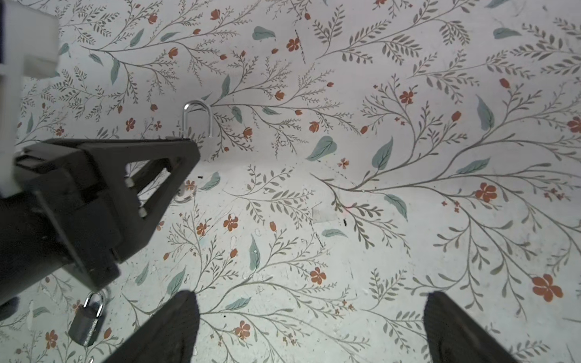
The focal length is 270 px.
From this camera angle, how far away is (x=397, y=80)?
0.253 m

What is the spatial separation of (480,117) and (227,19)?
31.5 cm

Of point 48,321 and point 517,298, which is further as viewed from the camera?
point 48,321

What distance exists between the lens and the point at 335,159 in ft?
0.865

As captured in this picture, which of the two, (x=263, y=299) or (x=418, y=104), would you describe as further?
(x=263, y=299)

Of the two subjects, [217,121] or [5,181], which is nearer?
[5,181]

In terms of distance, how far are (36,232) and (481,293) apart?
0.962 ft

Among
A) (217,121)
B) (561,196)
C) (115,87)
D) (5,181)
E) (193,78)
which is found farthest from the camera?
(115,87)

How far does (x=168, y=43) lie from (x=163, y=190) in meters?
0.257

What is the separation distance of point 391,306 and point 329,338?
61 millimetres

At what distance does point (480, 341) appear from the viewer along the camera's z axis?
7.0cm

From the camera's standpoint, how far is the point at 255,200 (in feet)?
0.943

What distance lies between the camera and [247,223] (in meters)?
0.287

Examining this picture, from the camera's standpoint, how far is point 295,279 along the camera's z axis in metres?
0.261

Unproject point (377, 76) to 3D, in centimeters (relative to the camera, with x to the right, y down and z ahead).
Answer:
(9.0, -10.2, 26.1)

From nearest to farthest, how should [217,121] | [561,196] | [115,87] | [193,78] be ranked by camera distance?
[561,196] < [217,121] < [193,78] < [115,87]

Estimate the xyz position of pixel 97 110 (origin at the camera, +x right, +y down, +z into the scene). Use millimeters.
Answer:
(-269, -96, 389)

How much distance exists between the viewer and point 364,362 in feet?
0.761

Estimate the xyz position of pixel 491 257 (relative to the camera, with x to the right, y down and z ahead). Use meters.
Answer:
(0.164, 0.057, 0.209)

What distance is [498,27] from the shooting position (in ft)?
0.745

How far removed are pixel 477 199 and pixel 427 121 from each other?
7.7cm

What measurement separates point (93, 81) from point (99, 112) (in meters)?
0.052

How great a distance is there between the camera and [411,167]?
238 millimetres
